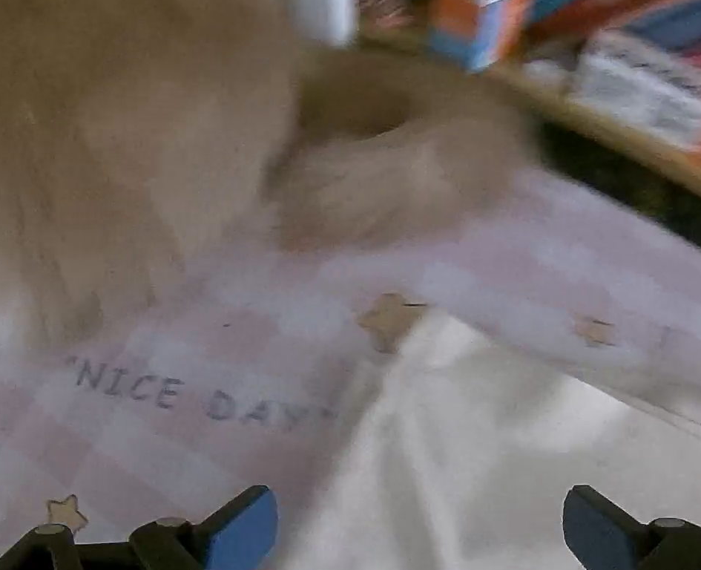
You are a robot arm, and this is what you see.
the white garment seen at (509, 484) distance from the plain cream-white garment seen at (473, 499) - 1.9 cm
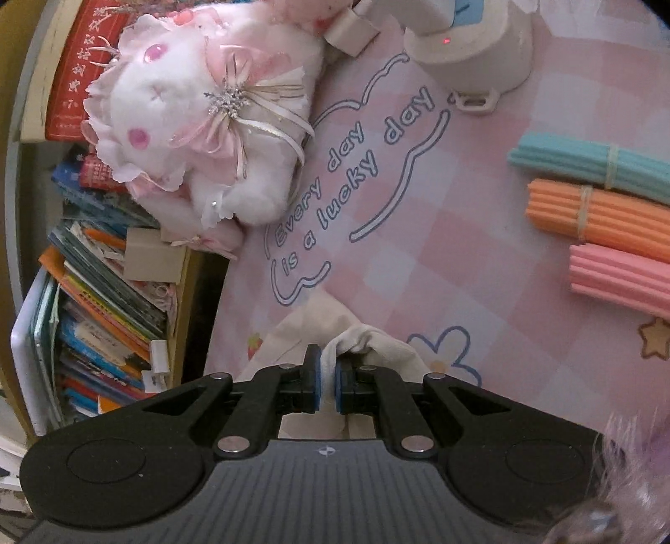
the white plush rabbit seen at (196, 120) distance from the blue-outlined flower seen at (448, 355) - 19.1 cm
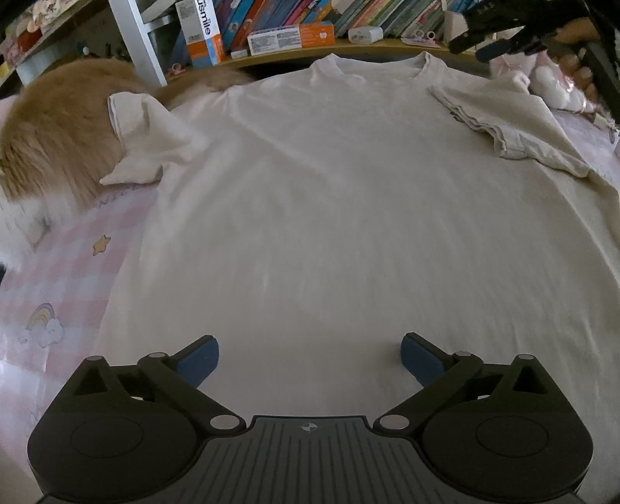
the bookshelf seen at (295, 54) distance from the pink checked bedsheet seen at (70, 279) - 46.1 cm
